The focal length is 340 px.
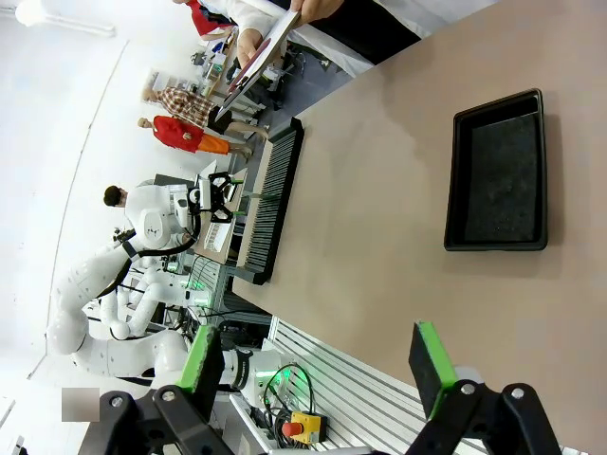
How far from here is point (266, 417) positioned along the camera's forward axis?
1011 mm

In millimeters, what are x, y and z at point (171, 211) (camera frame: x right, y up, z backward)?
(-374, 63, -899)

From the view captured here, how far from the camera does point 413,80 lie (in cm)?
56.3

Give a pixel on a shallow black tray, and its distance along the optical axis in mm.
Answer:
(498, 172), 364 mm

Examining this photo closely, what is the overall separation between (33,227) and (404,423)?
5.182 meters

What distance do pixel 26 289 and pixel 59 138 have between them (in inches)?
88.37

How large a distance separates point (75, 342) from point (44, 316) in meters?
4.551

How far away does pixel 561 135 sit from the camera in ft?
0.984

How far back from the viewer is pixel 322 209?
751mm

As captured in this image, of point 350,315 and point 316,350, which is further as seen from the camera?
point 316,350

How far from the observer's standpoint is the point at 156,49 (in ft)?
14.737

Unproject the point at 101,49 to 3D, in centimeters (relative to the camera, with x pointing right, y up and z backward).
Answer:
(-313.7, 284.8, -403.5)

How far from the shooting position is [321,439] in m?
0.768

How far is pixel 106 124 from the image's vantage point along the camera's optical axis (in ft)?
13.967

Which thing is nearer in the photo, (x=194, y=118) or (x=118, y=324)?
(x=118, y=324)

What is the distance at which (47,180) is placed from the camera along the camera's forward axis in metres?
3.841

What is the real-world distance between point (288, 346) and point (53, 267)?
4.629 m

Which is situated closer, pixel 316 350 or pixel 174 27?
pixel 316 350
